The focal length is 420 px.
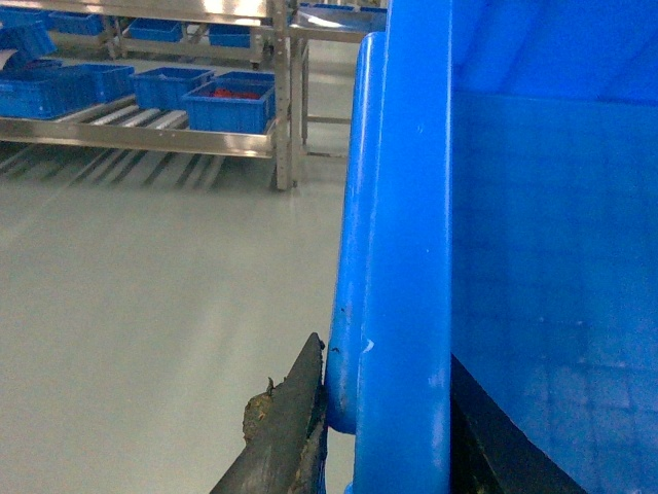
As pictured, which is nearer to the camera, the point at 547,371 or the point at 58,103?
the point at 547,371

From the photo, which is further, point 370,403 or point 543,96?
point 543,96

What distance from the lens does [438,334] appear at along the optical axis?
2.79 inches

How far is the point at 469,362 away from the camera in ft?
0.745

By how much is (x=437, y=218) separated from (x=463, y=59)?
0.209 meters

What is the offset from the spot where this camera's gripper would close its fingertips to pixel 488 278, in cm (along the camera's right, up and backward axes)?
(7.9, 1.0, -14.4)

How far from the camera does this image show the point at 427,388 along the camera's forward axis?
68 millimetres

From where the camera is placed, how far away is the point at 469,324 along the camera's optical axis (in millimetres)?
234

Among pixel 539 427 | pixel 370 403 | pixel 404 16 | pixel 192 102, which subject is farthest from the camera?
pixel 192 102

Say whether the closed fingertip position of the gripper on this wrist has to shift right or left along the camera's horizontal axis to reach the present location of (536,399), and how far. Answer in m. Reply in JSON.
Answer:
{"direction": "right", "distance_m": 0.096}

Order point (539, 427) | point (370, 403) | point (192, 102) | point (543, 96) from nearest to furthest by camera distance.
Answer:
point (370, 403)
point (539, 427)
point (543, 96)
point (192, 102)

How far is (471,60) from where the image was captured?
24.8 cm

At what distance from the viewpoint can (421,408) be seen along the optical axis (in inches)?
2.64

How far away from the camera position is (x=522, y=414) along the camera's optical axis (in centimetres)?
21.7

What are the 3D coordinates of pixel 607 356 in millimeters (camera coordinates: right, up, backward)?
(149, -56, -232)

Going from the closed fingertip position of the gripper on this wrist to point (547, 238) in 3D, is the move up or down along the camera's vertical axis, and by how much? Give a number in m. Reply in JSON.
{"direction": "up", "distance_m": 0.034}

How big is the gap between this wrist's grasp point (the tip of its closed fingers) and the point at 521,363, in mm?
162

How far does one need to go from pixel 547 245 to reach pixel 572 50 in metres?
0.112

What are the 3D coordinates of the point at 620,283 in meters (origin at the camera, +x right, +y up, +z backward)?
(0.166, -0.016, -0.245)

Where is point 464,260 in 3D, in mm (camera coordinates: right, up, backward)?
(74, -3, -247)

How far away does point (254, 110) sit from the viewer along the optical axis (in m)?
1.781

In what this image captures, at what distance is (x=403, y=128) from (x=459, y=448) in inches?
2.52

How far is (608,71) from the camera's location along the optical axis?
0.252 metres

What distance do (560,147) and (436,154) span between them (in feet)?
0.772

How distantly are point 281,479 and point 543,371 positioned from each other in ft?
0.667

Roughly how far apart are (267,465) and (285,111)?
1950 mm
